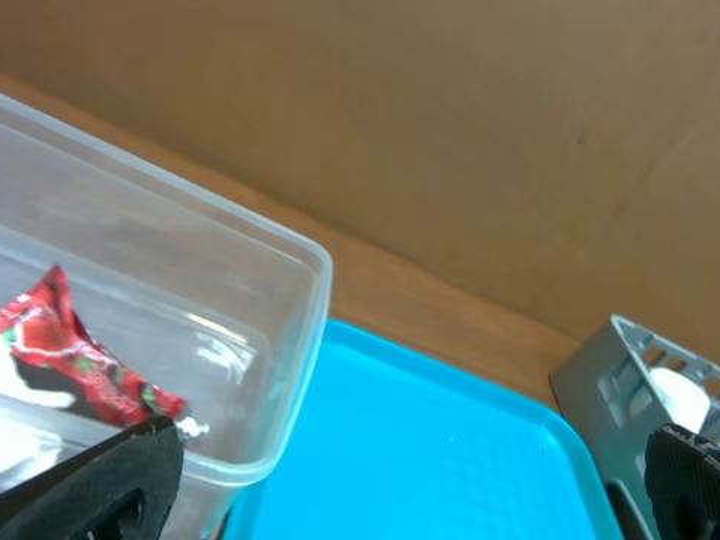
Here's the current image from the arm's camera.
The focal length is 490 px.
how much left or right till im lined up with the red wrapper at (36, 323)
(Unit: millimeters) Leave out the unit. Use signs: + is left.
212
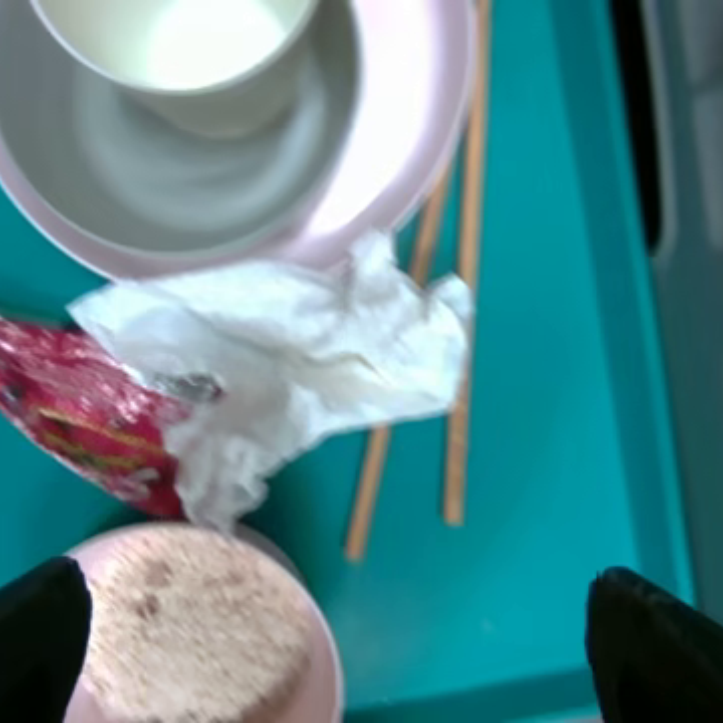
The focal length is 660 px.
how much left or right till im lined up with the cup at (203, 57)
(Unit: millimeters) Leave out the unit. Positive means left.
34
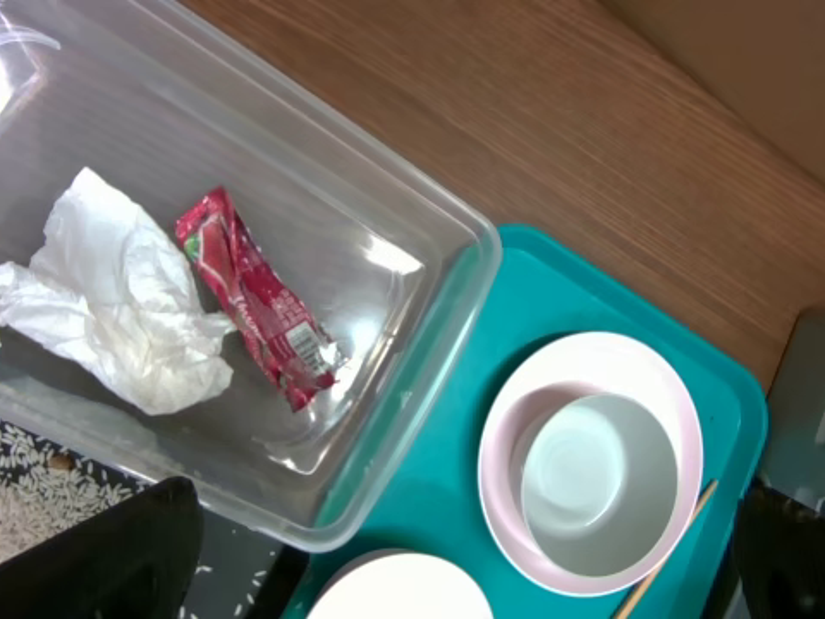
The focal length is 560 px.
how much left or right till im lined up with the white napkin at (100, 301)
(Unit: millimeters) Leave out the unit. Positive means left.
190
